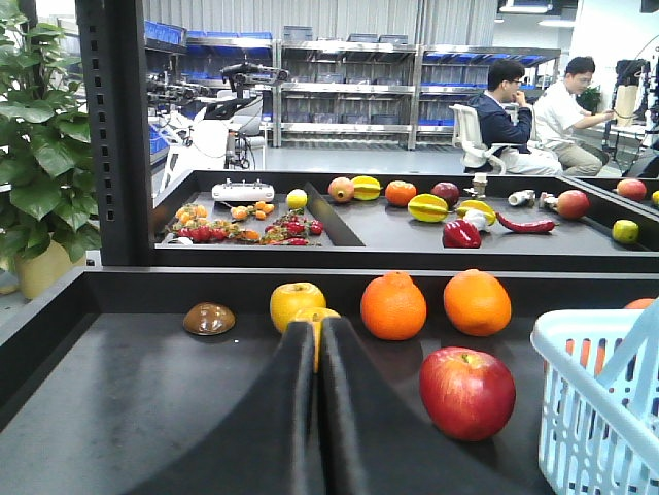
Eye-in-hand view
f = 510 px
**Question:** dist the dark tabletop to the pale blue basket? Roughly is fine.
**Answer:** 47 cm

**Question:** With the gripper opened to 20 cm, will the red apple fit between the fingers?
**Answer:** Yes

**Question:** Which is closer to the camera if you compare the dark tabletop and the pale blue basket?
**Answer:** The pale blue basket

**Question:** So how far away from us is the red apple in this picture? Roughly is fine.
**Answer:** 51 cm

